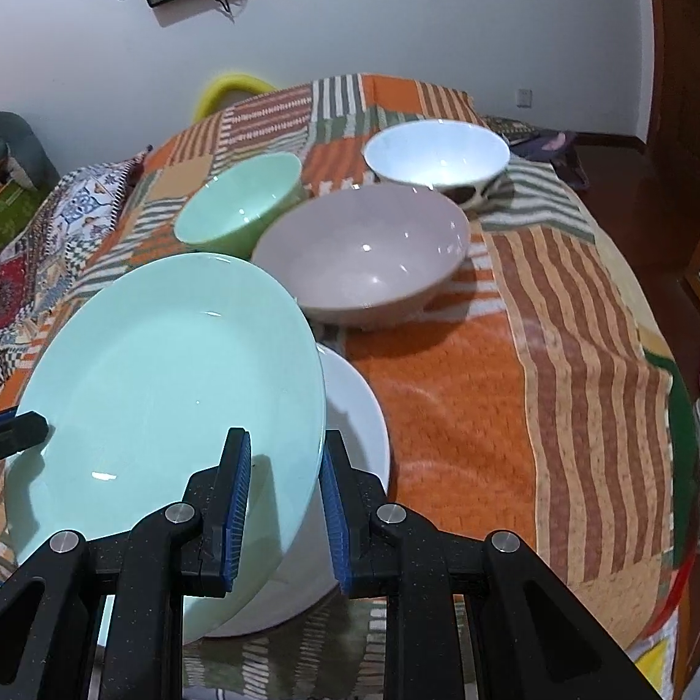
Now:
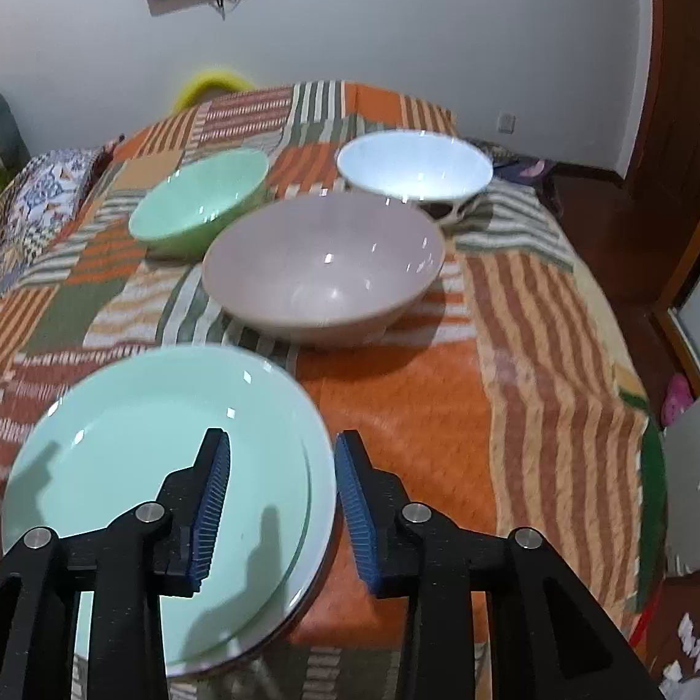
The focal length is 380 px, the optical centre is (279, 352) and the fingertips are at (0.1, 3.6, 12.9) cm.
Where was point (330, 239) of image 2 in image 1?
[365, 229]
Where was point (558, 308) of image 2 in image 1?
[581, 277]
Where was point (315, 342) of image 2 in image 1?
[361, 324]
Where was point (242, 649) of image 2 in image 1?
[309, 603]
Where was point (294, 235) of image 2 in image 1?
[332, 229]
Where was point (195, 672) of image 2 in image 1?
[263, 630]
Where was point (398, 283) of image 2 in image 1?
[431, 265]
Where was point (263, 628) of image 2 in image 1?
[325, 582]
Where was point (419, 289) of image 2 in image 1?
[450, 269]
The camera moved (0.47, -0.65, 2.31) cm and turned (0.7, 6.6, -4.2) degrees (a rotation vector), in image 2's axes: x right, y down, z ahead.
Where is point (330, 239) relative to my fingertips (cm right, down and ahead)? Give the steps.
Match in image 1: (365, 229)
Lens distortion: small
With the camera's turn undone = (365, 229) rotated by (-0.7, -6.6, 4.2) degrees = (328, 241)
Shift in x = 328 − 330 = -2 px, too small to triangulate
Depth by eye ≈ 27.2 cm
Right of the camera ≈ 3.8 cm
Down from the camera ≈ -8.4 cm
From the fingertips = (right, down, depth) − fingertips = (3.8, -8.4, 27.2) − (0.1, 3.6, 12.9) = (3.7, -12.0, 14.3) cm
If I closed now, would that point be between the fingertips? no
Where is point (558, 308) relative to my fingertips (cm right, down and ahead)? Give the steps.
Match in image 1: (581, 277)
Lens distortion: too large to triangulate
Depth by eye ≈ 22.4 cm
Right of the camera ≈ 20.6 cm
Down from the camera ≈ -3.2 cm
From the fingertips = (right, down, depth) − fingertips = (20.6, -3.2, 22.4) − (0.1, 3.6, 12.9) = (20.5, -6.8, 9.5) cm
If I closed now, would that point be between the fingertips? no
